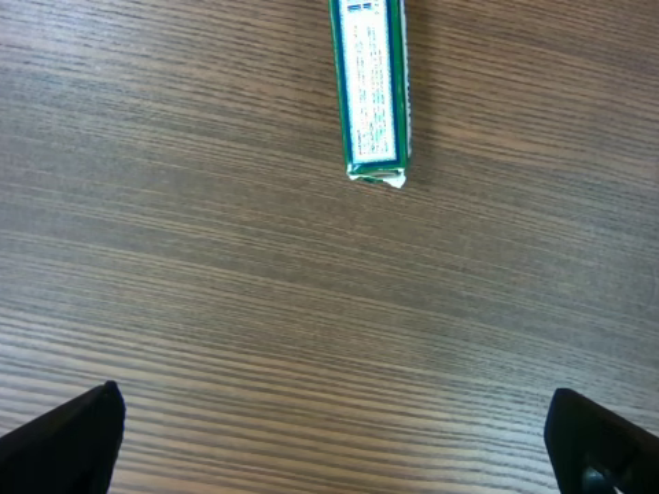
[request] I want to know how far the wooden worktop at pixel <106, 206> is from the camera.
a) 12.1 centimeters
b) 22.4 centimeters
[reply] b)
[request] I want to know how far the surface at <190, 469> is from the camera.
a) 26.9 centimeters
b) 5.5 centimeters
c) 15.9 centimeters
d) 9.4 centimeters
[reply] a)
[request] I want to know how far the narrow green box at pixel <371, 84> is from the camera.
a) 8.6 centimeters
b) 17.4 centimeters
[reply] b)
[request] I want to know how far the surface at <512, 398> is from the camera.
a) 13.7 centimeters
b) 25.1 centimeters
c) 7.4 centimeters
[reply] b)
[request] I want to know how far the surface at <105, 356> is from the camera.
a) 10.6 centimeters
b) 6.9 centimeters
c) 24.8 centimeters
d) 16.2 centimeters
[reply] c)
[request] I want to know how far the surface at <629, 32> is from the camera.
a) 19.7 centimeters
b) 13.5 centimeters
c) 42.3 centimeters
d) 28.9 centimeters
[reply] a)
